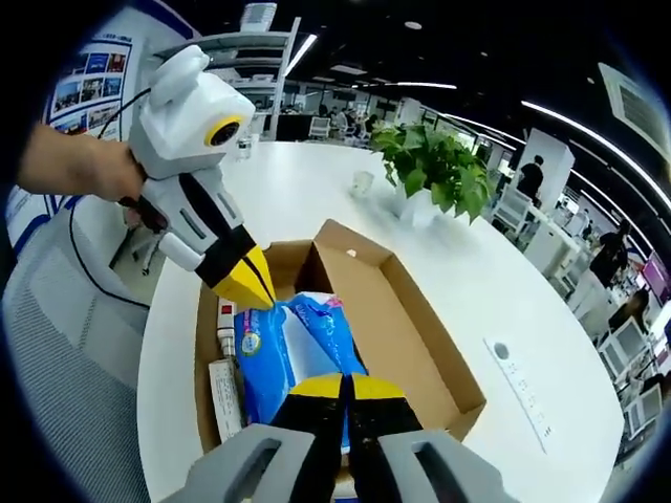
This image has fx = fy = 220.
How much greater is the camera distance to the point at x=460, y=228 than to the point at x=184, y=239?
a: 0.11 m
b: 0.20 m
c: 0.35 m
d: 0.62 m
d
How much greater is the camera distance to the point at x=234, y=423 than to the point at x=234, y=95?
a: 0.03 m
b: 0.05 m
b
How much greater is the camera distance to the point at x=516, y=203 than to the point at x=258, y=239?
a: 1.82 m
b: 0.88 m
a
